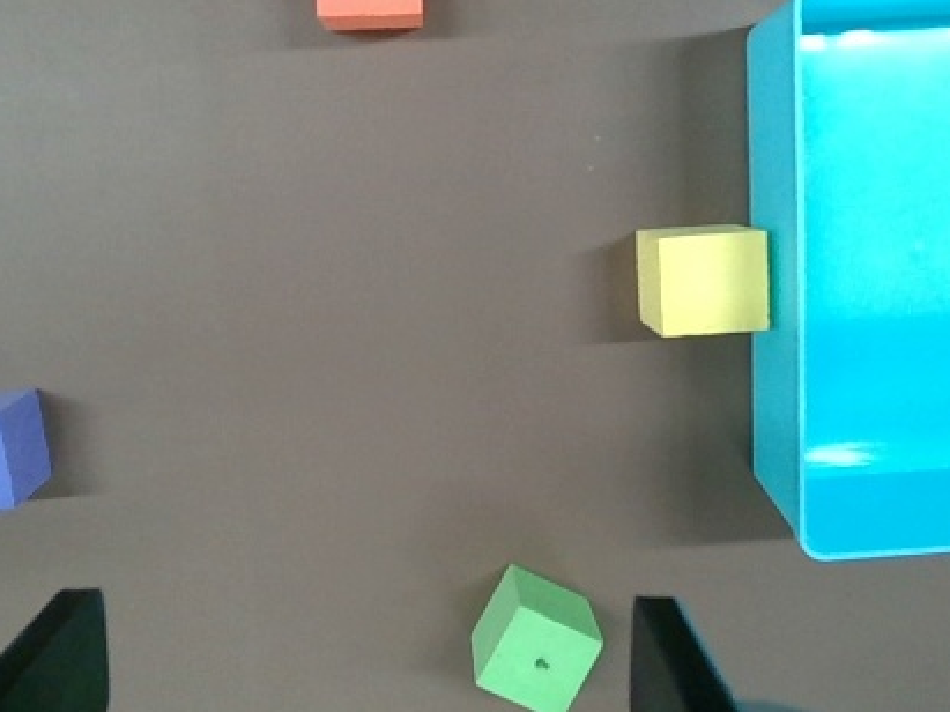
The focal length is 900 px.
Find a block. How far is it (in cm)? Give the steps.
Location: (535, 639)
Opposite edges: (508, 698), (563, 588)
Size in pixels = sqrt((563 - 508)^2 + (698 - 588)^2) = 123 px
Physical size ≈ 7.8 cm
Depth = focal length * physical size / size in pixels = 900 * 7.8 / 123 = 57.1 cm
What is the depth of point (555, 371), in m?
0.59
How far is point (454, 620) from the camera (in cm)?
61.4
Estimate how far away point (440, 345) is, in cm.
58.7
